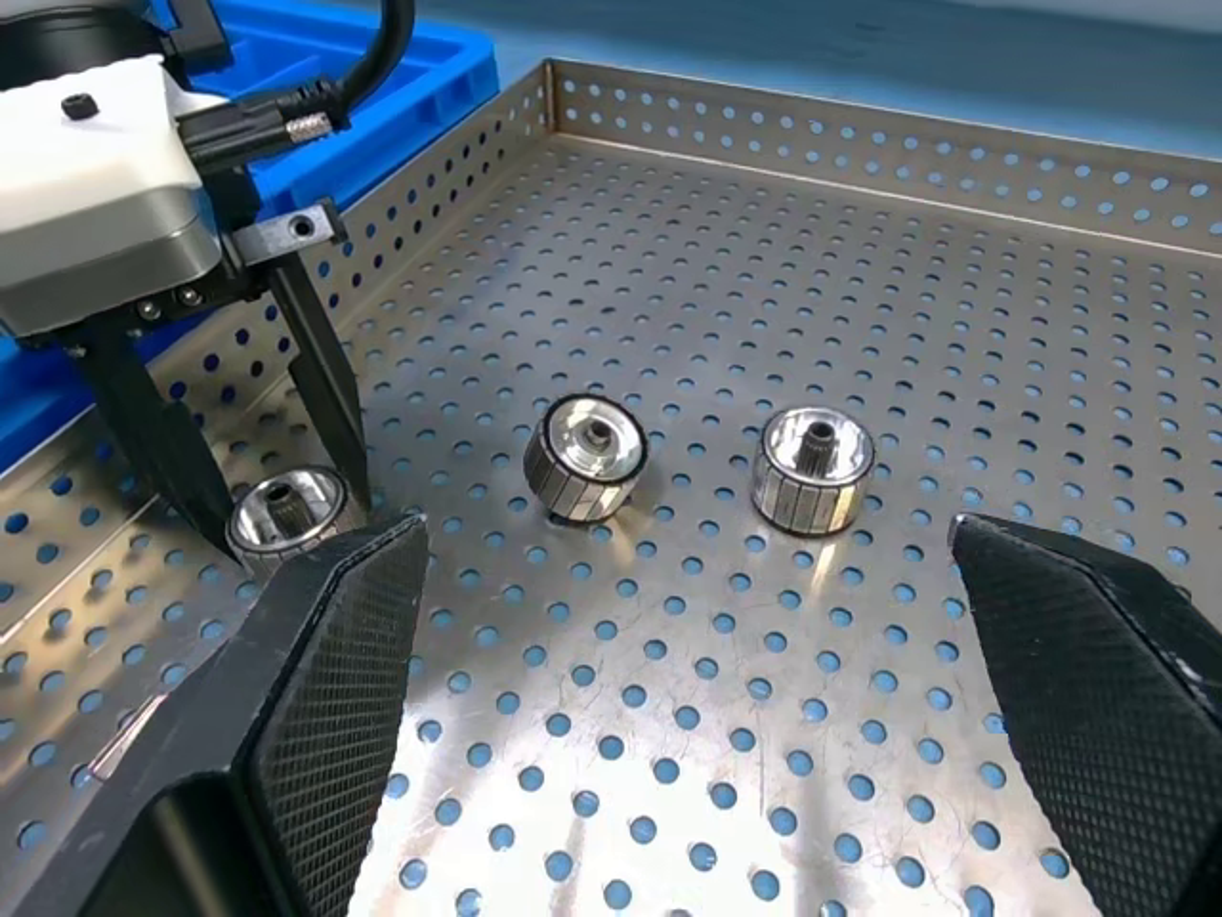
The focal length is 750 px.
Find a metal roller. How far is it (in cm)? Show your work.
Pixel: (812, 467)
Endpoints: (794, 531), (828, 409)
Apparent span = sqrt((828 - 794)^2 + (531 - 409)^2) = 127 px
True span: about 4.0 cm
Depth = focal length * true span / apparent span = 750 * 4.0 / 127 = 23.6 cm
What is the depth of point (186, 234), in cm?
13.5
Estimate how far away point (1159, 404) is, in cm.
26.8
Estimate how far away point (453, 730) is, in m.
0.197
